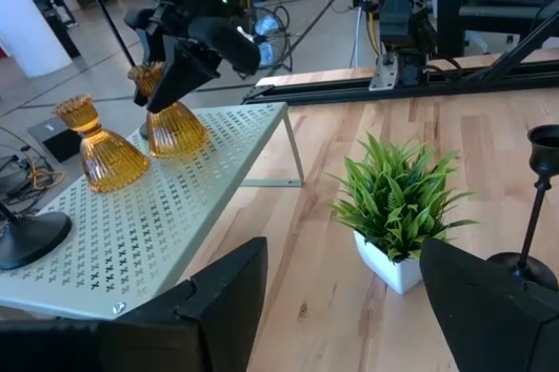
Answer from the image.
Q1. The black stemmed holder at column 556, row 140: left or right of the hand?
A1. right

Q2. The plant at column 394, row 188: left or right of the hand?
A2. right

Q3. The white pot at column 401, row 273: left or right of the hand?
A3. right

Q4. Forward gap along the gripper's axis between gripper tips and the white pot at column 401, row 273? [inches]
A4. about 6.9 inches

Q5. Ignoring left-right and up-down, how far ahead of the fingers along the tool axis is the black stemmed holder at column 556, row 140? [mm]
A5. about 141 millimeters

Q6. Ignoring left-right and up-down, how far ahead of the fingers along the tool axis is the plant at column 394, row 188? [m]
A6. about 0.164 meters

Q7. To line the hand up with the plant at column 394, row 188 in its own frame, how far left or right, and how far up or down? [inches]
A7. right 2.1 inches, then down 1.4 inches

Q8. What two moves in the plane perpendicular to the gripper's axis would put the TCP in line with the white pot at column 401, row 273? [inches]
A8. right 2.8 inches, then down 4.9 inches

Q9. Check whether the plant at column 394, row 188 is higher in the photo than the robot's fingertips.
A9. yes

